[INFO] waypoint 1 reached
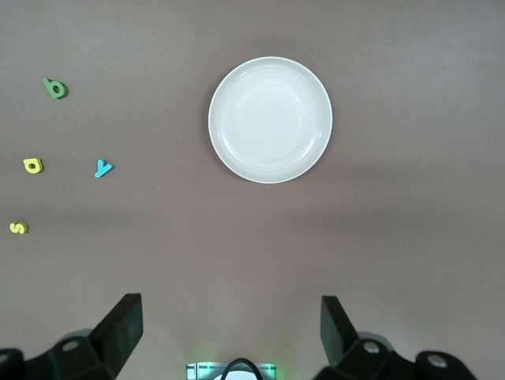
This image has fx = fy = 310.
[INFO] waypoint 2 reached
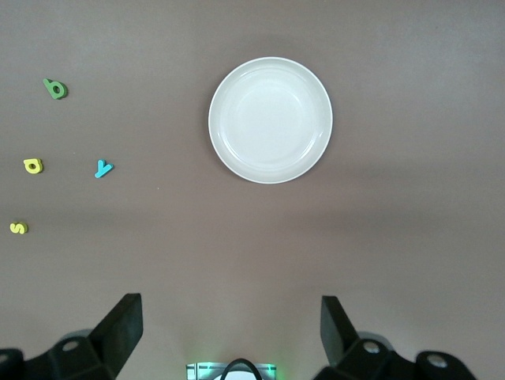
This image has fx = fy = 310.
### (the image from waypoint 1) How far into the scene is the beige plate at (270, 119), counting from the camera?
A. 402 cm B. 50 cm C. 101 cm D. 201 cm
B.

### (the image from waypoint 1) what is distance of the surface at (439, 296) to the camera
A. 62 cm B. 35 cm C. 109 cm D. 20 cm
A.

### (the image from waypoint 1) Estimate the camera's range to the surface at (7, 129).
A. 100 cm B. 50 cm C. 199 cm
B.

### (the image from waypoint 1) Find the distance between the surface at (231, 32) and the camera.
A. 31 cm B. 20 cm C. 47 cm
C.

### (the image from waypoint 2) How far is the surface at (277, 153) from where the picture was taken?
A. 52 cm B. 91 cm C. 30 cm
A.

